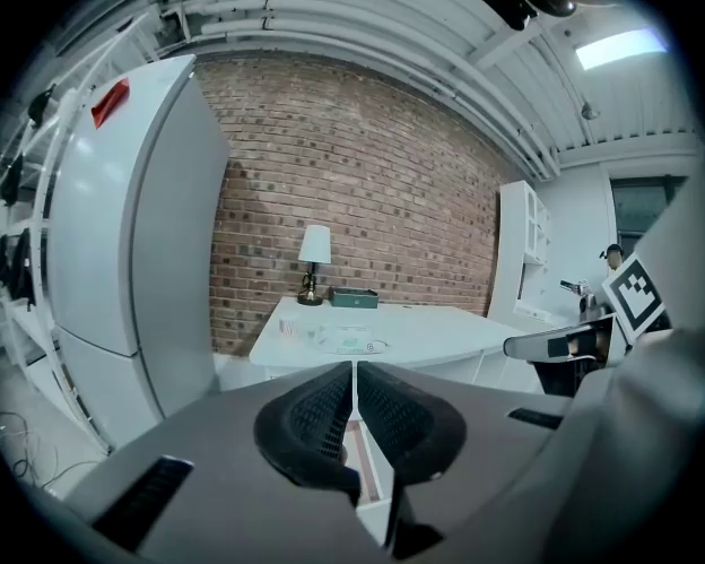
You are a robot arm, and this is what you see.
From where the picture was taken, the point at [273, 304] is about 0.928 m away.
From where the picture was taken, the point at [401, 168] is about 1.042 m away.
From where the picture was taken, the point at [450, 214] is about 1.212 m away.
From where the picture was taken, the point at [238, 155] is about 0.743 m away.
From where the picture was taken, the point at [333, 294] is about 0.870 m away.
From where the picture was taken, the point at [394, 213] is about 1.070 m away.
